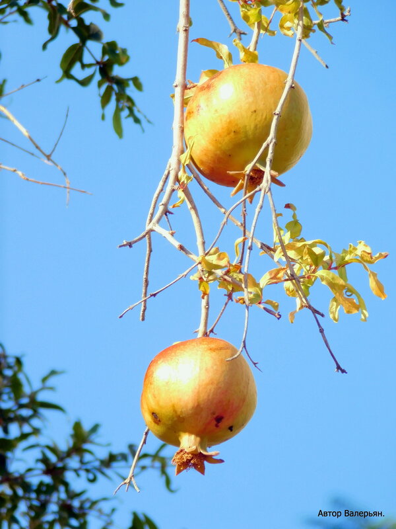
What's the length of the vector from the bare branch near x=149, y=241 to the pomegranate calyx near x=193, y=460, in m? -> They're about 0.166 meters apart.
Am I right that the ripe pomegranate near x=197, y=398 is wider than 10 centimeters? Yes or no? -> no
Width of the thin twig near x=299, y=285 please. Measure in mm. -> Around 3 millimeters across.
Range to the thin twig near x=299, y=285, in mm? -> It's about 734 millimeters away.
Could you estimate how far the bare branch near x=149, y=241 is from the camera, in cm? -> Depth: 80.9 centimeters.
